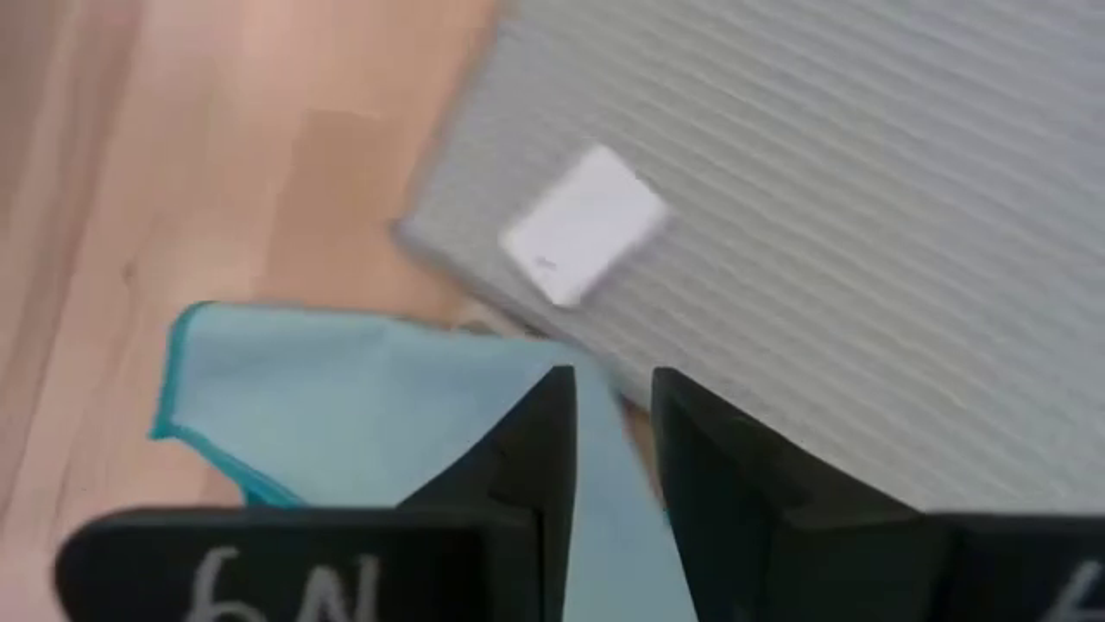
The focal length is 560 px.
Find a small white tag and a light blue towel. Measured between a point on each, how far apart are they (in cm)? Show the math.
Small white tag: pixel (596, 215), depth ≈ 18.8 cm
Light blue towel: pixel (332, 403), depth ≈ 18.4 cm
Gap across the image ≈ 10.7 cm
Depth gap = 18.8 - 18.4 = 0.4 cm
Distance = √(gap across the image² + depth gap²) = √(10.7² + 0.4²) = 10.7 cm
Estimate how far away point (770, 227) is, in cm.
17.5
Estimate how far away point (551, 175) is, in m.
0.192
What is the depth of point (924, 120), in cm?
16.7
